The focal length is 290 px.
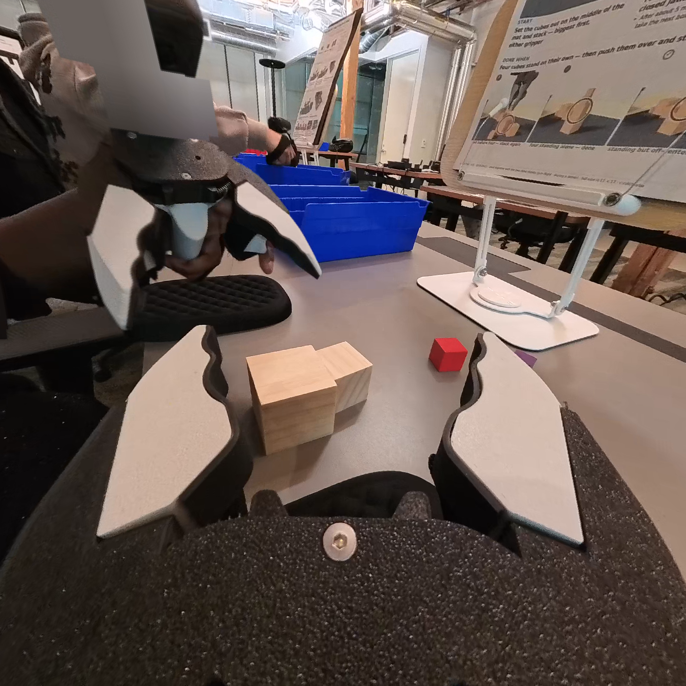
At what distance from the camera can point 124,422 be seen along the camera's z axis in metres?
0.07

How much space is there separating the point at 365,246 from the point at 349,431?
1.419ft

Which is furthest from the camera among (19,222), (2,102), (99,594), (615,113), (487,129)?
(2,102)

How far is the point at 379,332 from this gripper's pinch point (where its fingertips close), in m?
0.21

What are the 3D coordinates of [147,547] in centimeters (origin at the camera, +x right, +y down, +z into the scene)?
(-3.5, 3.7, 5.2)

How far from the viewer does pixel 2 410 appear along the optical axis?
0.694 ft

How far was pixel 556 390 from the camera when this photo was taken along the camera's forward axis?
284mm

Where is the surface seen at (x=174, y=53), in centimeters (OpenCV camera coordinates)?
(-9.3, -16.0, 15.9)

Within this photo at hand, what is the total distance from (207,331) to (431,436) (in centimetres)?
18.3

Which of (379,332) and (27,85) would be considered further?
(27,85)

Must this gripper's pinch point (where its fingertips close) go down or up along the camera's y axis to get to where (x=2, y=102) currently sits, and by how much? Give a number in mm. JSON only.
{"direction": "up", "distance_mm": 588}

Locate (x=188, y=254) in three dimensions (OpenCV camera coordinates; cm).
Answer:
(-12.4, -7.1, 23.2)

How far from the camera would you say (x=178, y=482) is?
0.203 ft

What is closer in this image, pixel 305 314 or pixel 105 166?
pixel 105 166

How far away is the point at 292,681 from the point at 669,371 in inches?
18.75

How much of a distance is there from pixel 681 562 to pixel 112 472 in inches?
11.12

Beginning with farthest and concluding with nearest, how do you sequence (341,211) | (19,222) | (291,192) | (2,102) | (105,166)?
(2,102) → (291,192) → (341,211) → (19,222) → (105,166)

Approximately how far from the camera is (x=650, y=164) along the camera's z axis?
25.6cm

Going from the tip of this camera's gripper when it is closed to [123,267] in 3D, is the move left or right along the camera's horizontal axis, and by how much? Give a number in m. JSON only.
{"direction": "left", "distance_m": 0.122}

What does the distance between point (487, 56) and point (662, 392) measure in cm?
46.1

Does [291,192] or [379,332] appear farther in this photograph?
[291,192]

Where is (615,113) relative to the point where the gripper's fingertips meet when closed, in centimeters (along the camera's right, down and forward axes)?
(26.2, -21.1, 13.3)

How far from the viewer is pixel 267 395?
17.8 centimetres

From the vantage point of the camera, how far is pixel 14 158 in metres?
0.78

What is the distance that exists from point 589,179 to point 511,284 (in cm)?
23.2

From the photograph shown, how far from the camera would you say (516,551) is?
0.05 meters

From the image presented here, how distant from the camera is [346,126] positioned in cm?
472.2
